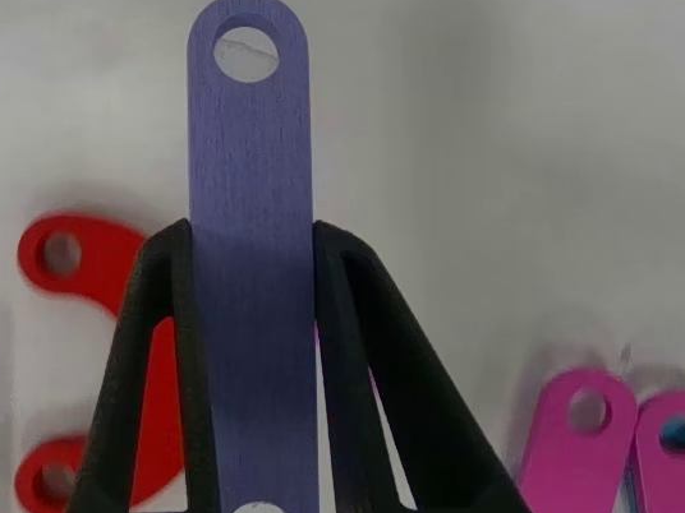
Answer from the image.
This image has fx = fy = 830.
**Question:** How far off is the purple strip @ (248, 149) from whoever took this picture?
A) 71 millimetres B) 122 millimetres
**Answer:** B

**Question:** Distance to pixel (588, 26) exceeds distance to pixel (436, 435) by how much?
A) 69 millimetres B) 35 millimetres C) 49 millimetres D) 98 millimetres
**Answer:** D

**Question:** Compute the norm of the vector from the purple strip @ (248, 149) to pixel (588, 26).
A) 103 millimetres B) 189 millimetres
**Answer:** A

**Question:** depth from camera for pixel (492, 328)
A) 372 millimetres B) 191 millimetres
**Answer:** B

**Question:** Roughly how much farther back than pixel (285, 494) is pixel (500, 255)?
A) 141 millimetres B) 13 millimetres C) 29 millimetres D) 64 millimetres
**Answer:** D

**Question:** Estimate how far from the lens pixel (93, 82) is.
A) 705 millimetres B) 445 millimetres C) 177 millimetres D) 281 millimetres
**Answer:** C

